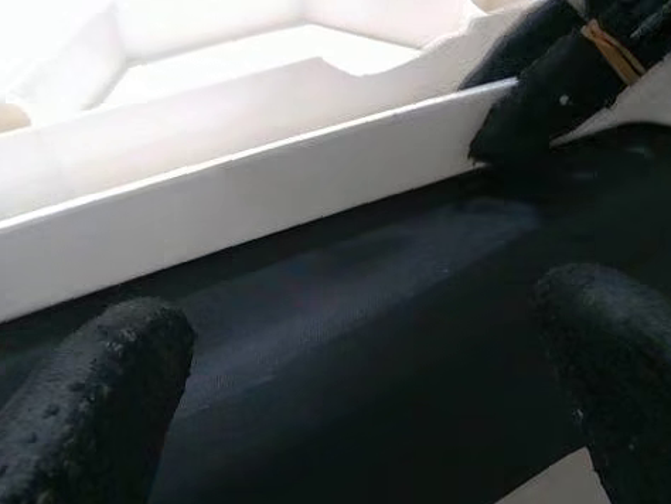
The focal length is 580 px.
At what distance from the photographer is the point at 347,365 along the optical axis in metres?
0.180

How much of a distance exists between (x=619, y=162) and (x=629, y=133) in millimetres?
26

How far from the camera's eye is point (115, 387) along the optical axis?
0.070 meters

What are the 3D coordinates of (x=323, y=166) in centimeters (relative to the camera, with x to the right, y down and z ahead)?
(-0.4, -2.9, 19.5)

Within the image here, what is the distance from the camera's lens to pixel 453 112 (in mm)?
207

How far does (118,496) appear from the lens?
68 mm

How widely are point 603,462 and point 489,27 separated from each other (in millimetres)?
196

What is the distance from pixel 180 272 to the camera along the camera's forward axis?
19.0cm

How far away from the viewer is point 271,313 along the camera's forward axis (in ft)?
0.612

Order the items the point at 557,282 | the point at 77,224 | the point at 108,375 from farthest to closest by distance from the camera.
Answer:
the point at 77,224 → the point at 557,282 → the point at 108,375

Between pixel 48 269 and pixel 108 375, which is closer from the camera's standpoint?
pixel 108 375

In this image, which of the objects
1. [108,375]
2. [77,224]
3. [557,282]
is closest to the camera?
[108,375]

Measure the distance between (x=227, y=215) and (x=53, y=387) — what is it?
0.422 ft

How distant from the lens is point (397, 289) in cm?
18.6

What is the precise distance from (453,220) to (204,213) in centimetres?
8.7

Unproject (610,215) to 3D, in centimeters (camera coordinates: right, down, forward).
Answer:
(10.1, -1.3, 21.2)

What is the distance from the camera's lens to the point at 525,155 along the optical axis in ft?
0.720

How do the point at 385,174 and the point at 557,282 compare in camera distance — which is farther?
the point at 385,174

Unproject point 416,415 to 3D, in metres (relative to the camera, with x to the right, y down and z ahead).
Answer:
(0.026, 0.052, 0.181)

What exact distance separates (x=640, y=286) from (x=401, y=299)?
10.2 cm

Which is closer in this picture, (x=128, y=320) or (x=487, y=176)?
(x=128, y=320)

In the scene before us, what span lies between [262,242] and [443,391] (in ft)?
0.254

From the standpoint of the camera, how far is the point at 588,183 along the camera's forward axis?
220 millimetres
